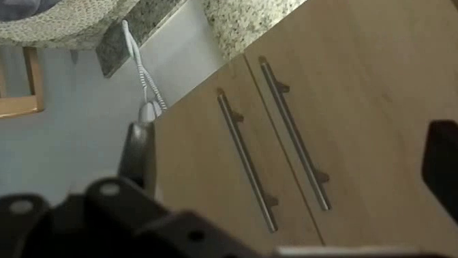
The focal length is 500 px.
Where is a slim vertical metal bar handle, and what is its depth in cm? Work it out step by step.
Pixel: (234, 117)
Endpoints: (222, 90), (277, 228)
Size in the image = √((277 - 222)² + (228 - 90)²) = 149 px
True size ≈ 21.1 cm
Distance = focal length × true size / size in the image = 500 × 21.1 / 149 = 70.8 cm
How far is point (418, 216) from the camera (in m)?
0.543
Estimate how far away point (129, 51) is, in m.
1.433
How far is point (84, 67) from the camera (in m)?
1.655
